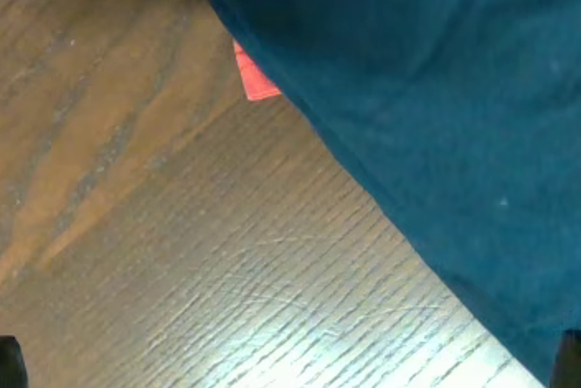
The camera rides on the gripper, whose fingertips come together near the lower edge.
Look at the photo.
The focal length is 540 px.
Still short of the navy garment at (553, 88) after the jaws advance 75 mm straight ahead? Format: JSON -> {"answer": true}
